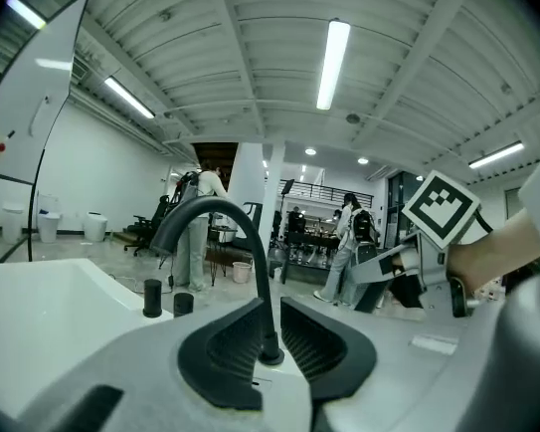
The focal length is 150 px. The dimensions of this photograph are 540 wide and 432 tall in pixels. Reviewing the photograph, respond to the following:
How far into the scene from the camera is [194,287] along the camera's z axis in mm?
1421

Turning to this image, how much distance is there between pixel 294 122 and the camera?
263.7cm

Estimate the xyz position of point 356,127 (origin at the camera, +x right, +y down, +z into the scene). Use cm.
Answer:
(157.7, -163.9, 234.9)

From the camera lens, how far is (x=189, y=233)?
147.3 cm

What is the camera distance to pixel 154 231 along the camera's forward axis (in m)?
2.50

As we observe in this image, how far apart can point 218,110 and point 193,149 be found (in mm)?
1730

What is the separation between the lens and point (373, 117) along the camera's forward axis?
1.80 metres

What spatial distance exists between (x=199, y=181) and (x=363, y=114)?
8.058 feet

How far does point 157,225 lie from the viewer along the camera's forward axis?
2.52 m

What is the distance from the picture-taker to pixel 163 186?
413.5 centimetres

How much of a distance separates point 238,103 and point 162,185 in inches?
139.19

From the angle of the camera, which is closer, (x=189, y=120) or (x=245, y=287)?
(x=245, y=287)

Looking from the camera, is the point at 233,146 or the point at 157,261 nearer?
the point at 157,261

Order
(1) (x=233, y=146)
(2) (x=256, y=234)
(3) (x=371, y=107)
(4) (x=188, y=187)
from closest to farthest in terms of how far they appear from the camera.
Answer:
(2) (x=256, y=234) → (4) (x=188, y=187) → (3) (x=371, y=107) → (1) (x=233, y=146)

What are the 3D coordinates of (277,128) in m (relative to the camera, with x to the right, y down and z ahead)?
(0.165, -1.817, 2.915)

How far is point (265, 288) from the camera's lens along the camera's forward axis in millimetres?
259

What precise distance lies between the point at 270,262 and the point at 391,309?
208.1 centimetres

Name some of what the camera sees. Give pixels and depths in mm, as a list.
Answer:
- faucet (258, 244): 275 mm
